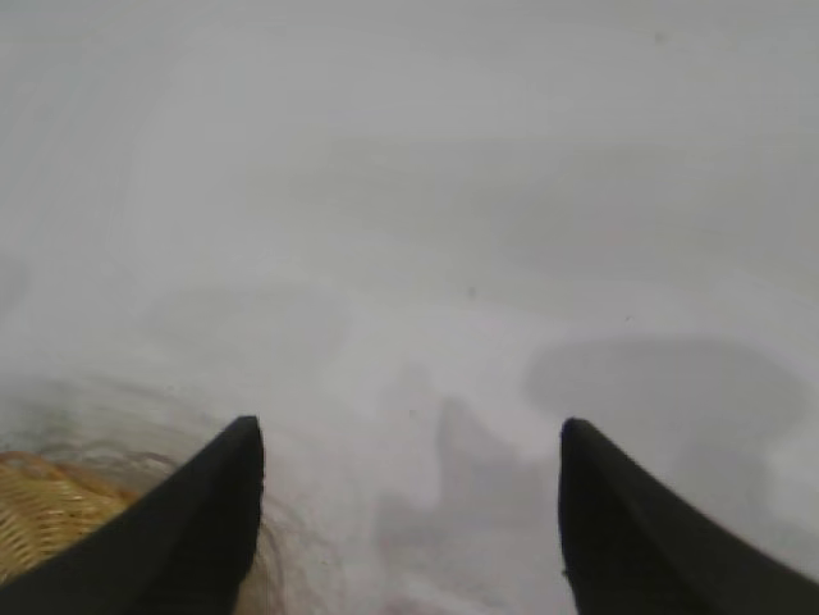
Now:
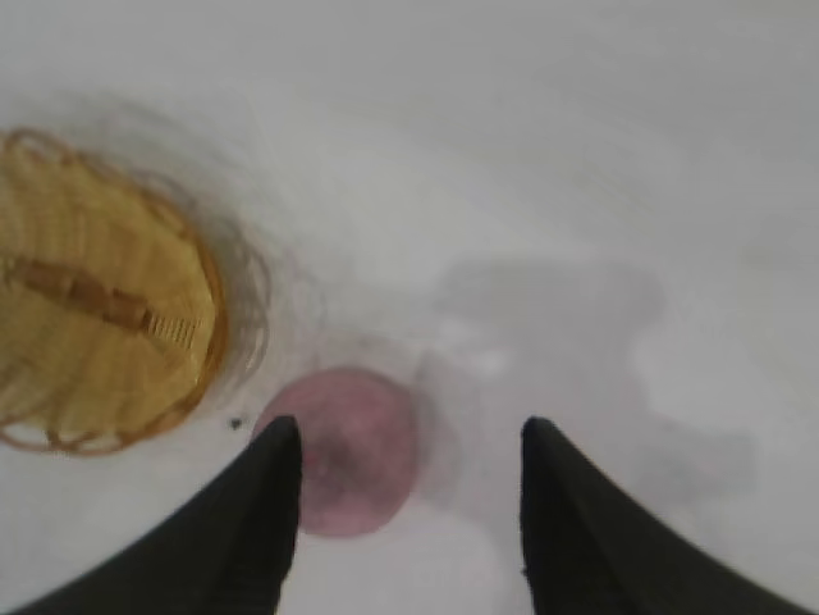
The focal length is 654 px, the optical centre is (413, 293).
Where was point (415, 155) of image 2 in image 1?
[406, 376]
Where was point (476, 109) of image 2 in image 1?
[460, 312]
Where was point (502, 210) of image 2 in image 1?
[514, 417]
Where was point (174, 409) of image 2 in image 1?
out of view
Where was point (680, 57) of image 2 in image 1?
[663, 207]
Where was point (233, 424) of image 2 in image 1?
out of view
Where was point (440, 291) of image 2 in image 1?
[467, 528]
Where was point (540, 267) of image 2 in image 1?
hidden
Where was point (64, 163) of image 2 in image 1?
[52, 474]
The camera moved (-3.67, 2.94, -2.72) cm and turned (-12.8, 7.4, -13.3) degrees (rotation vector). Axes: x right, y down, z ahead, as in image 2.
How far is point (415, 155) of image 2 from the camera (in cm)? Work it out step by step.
Same point in image 1: (406, 376)
Lens distortion: small
With the camera's turn undone = (406, 376) rotated by (12.8, -7.4, 13.3) degrees = (319, 217)
Parallax in x = 319 - 415 = -96 px
Pixels from centre = 319 - 413 = -94 px
Depth = (focal length * move right - pixels from centre * move ahead) / parallax = (654 * (-3.67) - (-94) * (-2.72)) / (-96) = (-2400.18 - 255.68) / (-96) = -2655.86 / (-96) = 27.7 cm
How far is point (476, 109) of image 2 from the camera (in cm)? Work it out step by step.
Same point in image 1: (460, 312)
Lens distortion: small
With the camera's turn undone = (460, 312) rotated by (12.8, -7.4, 13.3) degrees = (387, 166)
Parallax in x = 387 - 476 = -89 px
Pixels from centre = 387 - 413 = -26 px
Depth = (focal length * move right - pixels from centre * move ahead) / parallax = (654 * (-3.67) - (-26) * (-2.72)) / (-89) = (-2400.18 - 70.72) / (-89) = -2470.9 / (-89) = 27.8 cm
